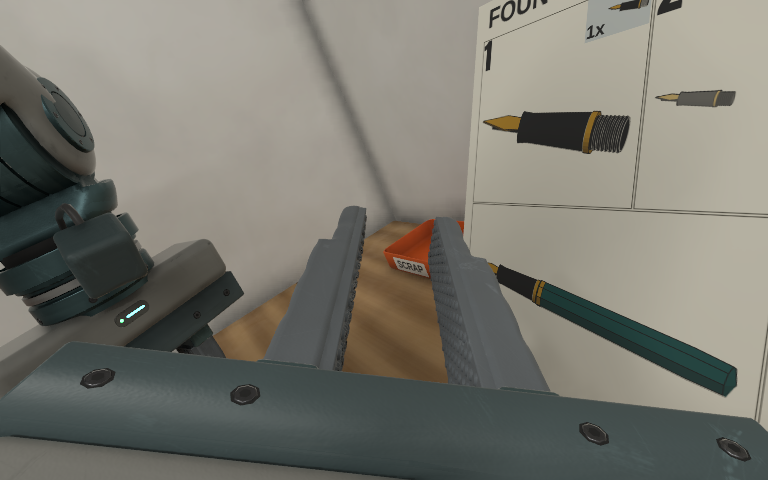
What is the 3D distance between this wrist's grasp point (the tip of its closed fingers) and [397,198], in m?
0.576

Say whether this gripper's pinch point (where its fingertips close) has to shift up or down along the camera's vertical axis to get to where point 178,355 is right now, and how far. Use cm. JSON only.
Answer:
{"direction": "down", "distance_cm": 2.4}

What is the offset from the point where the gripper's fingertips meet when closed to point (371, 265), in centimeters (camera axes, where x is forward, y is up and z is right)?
(44.8, -4.2, -2.6)

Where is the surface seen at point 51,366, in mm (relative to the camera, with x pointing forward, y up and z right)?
(70, -21, -55)

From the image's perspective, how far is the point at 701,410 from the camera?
0.710 feet

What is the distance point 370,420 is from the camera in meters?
0.068

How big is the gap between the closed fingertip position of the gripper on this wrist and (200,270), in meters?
0.140

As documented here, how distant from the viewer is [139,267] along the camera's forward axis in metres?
0.180

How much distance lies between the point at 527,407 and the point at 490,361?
28 mm

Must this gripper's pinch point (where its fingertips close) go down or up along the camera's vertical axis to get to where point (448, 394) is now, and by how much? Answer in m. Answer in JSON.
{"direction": "down", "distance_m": 0.030}

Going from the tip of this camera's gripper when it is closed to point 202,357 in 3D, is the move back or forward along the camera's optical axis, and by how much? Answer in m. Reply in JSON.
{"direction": "back", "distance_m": 0.131}

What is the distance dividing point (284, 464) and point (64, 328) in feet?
0.700

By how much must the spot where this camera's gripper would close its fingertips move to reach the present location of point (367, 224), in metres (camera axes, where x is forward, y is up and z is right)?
(0.589, 0.027, -0.038)

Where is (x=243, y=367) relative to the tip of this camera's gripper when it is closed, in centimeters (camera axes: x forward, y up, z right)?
(-13.3, -2.5, -3.2)

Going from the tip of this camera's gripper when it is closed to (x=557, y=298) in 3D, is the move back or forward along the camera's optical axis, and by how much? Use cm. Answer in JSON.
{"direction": "forward", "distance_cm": 8.1}

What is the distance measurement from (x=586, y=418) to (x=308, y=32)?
0.749m

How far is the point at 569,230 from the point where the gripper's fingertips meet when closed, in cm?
13.7

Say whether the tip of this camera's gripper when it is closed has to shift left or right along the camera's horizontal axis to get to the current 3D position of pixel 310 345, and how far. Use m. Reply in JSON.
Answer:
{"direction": "left", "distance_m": 0.024}

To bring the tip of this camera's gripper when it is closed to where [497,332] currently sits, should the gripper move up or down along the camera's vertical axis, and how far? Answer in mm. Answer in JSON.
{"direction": "down", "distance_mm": 28}

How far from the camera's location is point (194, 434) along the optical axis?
0.061 m
